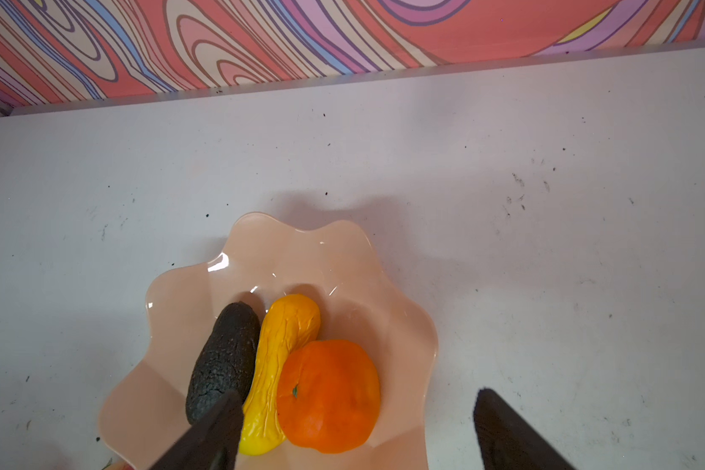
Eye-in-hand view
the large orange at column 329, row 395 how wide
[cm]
7.3 cm

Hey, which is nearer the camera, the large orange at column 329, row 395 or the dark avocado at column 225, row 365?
the large orange

